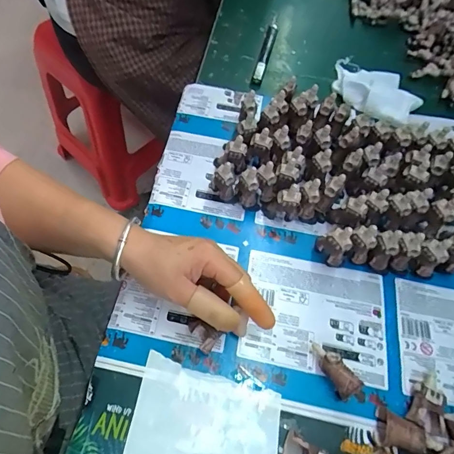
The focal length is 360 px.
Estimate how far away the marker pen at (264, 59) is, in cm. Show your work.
Edge pixels: (274, 22), (254, 88)
Real size parallel to the image plane ≈ 10.2 cm
Size in pixels = √((274 − 254)² + (88 − 22)²) = 69 px
Depth = focal length × real size / size in pixels = 360 × 10.2 / 69 = 53.2 cm
